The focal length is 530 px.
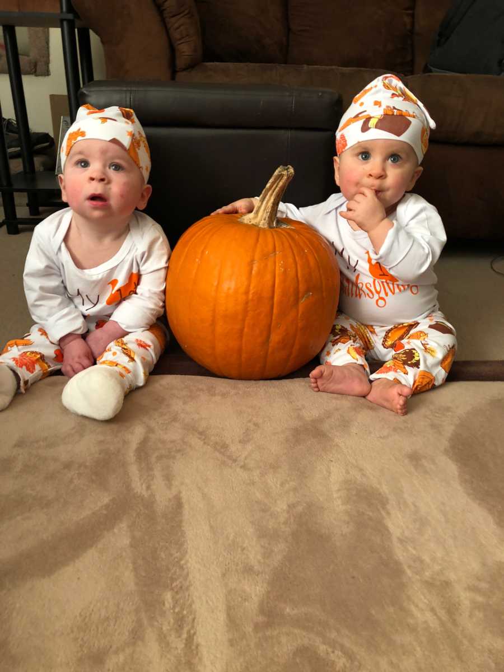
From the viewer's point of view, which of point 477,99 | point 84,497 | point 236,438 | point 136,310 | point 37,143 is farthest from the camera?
point 37,143

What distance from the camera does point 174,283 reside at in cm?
120

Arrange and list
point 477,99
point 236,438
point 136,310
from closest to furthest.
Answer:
point 236,438
point 136,310
point 477,99

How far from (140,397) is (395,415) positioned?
1.73 ft

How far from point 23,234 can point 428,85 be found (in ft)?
5.68

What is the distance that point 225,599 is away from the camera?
70 cm

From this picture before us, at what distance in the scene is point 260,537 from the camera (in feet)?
2.61

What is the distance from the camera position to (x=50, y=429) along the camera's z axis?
100 centimetres

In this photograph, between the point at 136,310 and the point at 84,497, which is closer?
the point at 84,497

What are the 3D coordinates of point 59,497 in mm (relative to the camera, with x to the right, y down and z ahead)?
(-306, 256, 847)

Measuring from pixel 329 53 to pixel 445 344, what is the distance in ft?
6.89

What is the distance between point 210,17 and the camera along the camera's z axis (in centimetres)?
252

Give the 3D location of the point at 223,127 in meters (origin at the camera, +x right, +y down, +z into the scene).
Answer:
(-0.07, -0.54, 1.39)

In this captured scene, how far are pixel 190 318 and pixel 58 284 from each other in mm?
352

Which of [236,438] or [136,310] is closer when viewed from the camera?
[236,438]

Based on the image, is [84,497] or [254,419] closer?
[84,497]

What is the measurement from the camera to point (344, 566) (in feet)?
2.47

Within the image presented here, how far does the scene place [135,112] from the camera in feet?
4.41

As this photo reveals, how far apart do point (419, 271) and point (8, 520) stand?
3.07 feet

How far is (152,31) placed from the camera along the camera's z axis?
2.05 metres

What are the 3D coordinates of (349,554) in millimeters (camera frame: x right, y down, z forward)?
(141, 318, 773)

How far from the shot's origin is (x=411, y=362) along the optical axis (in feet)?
3.85

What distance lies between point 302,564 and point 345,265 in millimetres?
776
